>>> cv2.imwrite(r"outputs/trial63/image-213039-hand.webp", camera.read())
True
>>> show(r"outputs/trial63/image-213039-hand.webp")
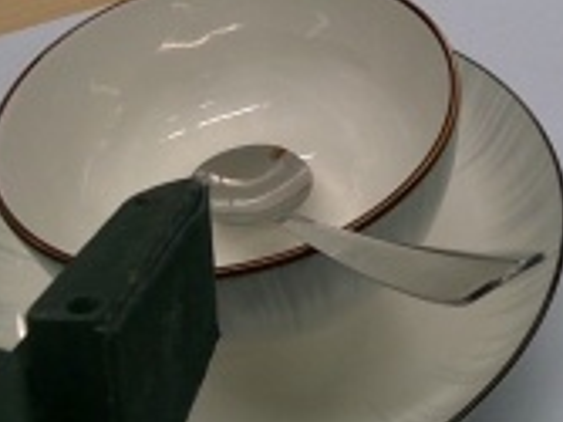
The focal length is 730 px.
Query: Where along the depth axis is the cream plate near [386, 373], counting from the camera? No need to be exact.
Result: 19cm.
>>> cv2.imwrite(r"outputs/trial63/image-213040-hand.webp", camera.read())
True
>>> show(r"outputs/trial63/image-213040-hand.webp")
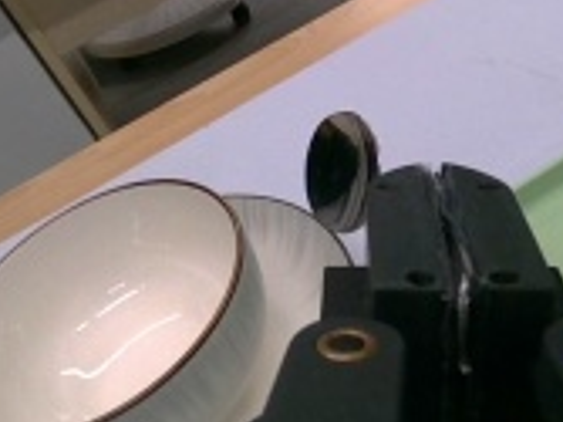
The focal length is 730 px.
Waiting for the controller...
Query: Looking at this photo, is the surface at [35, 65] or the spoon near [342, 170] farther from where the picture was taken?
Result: The surface at [35, 65].
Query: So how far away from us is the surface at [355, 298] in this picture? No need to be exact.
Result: 9cm.
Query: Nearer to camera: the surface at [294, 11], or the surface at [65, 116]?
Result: The surface at [65, 116].
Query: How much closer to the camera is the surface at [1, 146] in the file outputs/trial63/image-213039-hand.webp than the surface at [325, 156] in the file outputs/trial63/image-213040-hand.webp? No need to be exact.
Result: 3cm.
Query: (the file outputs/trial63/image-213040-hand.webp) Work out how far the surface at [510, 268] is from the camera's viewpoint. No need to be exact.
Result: 8cm.
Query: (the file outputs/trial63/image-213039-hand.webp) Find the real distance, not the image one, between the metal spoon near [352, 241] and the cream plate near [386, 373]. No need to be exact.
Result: 6cm.
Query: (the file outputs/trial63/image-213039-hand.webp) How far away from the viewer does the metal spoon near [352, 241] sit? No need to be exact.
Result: 14cm.
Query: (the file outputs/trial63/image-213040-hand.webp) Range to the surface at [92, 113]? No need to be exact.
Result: 143cm.
